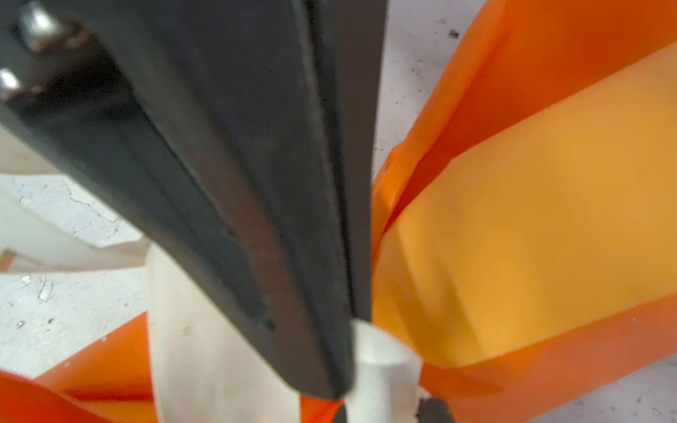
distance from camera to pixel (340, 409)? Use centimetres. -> Approx. 9.0 cm
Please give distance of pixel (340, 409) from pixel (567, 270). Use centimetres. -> Approx. 5.6 cm
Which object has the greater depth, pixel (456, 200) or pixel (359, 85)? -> Pixel (456, 200)
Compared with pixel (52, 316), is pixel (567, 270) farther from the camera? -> No
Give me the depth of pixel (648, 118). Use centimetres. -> Approx. 10.2 cm
